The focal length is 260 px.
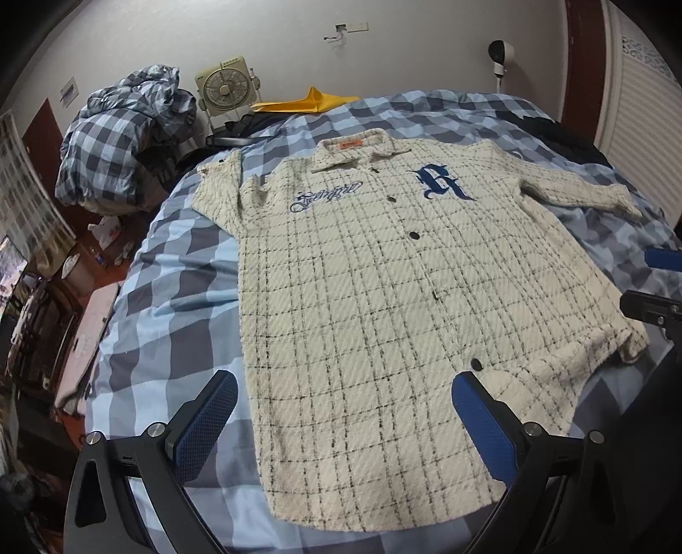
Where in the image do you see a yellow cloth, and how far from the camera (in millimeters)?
[307,102], 769 millimeters

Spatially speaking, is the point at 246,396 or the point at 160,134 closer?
the point at 246,396

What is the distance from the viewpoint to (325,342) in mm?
290

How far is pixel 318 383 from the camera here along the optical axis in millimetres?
266

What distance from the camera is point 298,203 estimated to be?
18.26 inches

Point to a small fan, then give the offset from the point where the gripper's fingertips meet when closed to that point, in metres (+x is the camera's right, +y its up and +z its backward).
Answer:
[224,88], offset (-0.826, 1.457, -1.111)

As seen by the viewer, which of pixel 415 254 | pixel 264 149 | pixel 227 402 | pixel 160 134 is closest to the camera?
pixel 227 402

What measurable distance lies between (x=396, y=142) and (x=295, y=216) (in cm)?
33.3

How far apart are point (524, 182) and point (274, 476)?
0.588m

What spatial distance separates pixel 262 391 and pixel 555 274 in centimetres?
41.5

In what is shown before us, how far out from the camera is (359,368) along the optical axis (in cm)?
26.9

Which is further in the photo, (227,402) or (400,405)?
(400,405)

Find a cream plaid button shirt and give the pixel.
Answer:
[375, 290]

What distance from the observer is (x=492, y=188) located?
1.342 feet

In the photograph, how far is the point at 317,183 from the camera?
50.0 centimetres

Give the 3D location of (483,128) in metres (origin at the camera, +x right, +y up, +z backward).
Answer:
(0.434, 0.528, -0.623)

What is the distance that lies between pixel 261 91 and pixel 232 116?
279mm

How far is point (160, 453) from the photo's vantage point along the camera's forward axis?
5.3cm

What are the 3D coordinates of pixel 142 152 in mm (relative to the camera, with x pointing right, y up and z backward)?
(-1133, 801, -978)

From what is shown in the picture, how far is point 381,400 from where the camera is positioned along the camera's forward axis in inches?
9.75

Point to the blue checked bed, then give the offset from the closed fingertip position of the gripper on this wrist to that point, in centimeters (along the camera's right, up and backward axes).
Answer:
(179, 273), offset (-29.9, 7.5, -27.9)
